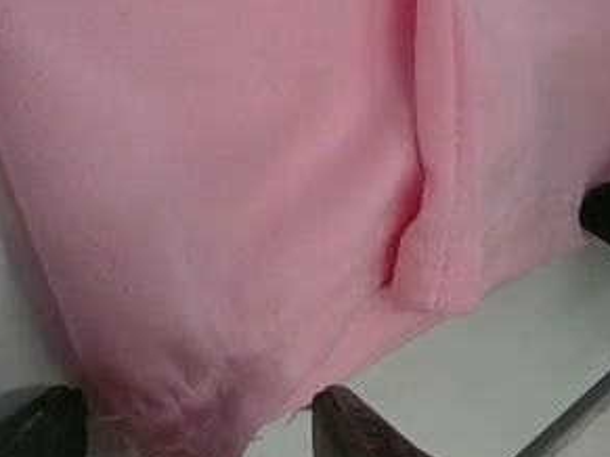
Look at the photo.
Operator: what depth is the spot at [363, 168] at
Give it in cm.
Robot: 17.6
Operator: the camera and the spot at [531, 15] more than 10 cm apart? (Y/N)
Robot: Y.
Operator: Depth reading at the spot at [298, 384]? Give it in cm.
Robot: 17.2
